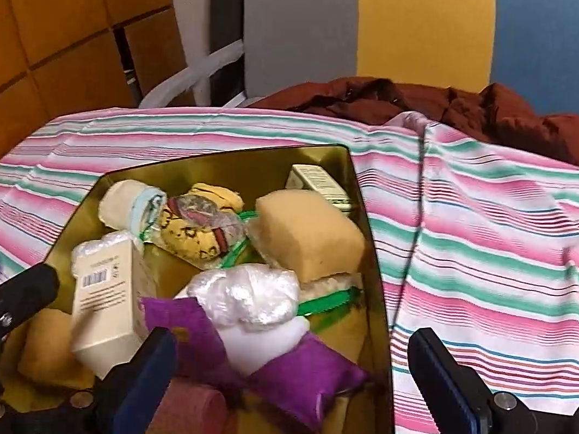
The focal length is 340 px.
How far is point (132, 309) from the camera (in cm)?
19.2
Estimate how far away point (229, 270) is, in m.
0.207
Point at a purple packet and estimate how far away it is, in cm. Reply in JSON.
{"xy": [303, 380], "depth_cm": 16.6}
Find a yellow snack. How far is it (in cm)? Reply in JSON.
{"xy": [307, 236], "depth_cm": 21.2}
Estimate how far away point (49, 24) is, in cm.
67.8
